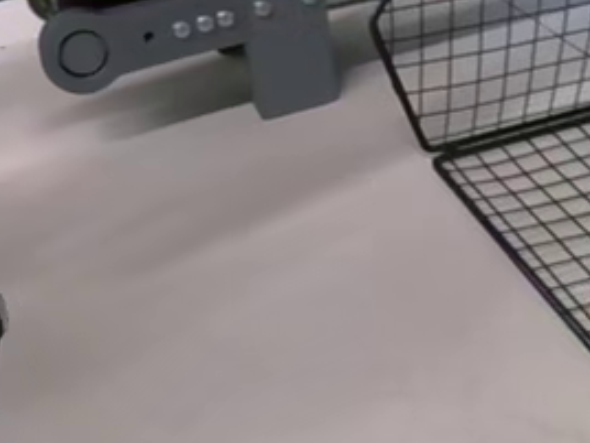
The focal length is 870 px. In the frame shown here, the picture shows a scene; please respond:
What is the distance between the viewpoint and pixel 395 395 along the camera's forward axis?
0.939 feet

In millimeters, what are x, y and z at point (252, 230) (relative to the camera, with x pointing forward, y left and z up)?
(376, 19, -4)

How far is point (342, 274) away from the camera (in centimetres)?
34.2

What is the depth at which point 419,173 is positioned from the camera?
397mm

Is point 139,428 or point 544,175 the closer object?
point 139,428

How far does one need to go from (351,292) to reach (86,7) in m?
0.198

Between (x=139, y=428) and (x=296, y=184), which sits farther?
(x=296, y=184)

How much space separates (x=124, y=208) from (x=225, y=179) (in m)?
0.050

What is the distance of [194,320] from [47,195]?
5.49 inches

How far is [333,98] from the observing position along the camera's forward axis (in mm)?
460

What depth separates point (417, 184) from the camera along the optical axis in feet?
1.274

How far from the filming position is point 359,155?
414 mm

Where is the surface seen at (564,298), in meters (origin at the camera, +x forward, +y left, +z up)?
(0.314, -0.095, -0.028)

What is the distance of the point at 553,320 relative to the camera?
0.306 metres

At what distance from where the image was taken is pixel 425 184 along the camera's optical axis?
388mm

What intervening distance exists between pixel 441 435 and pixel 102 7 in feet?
0.877

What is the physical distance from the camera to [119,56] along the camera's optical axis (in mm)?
430

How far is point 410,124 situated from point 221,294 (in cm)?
14.4

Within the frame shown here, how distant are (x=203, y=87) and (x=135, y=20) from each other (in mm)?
84

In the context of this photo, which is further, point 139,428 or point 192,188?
point 192,188

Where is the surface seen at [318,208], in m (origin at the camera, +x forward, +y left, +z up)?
(0.384, -0.010, 0.005)
